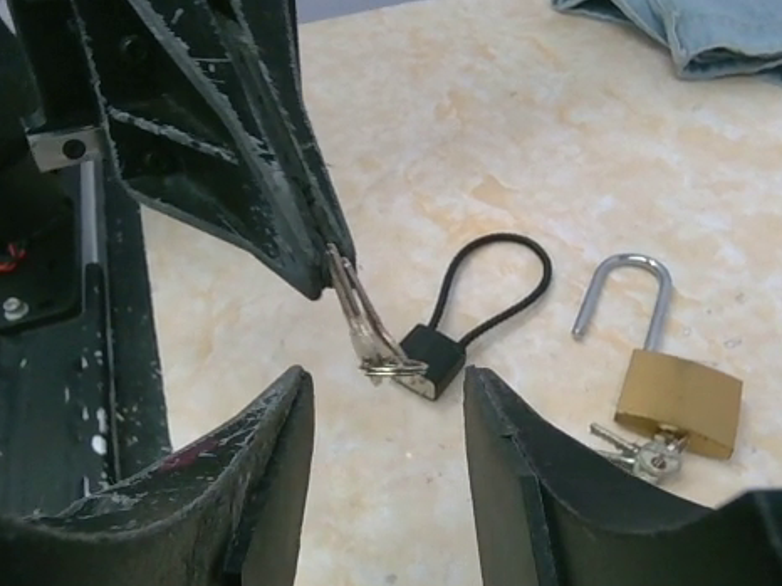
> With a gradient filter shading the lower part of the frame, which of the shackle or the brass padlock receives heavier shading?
the brass padlock
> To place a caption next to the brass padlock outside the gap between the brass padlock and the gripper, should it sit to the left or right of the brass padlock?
right
